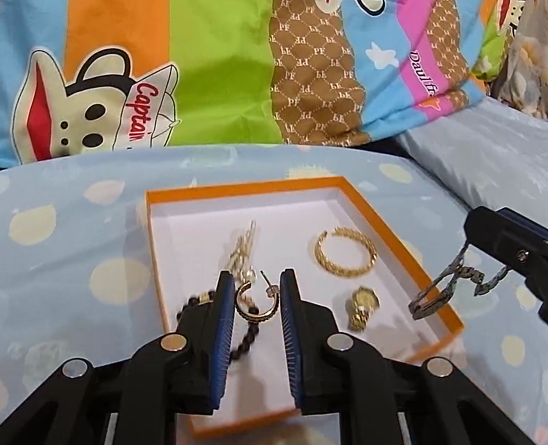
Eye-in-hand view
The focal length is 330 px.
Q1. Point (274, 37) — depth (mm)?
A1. approximately 419 millimeters

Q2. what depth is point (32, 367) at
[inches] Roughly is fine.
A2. approximately 6 inches

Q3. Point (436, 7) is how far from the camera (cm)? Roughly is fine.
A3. approximately 56 centimeters

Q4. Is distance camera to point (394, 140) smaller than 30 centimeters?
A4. no

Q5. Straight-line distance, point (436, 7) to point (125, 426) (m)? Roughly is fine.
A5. approximately 0.83 meters

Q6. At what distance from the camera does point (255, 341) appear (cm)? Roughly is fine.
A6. approximately 22 centimeters

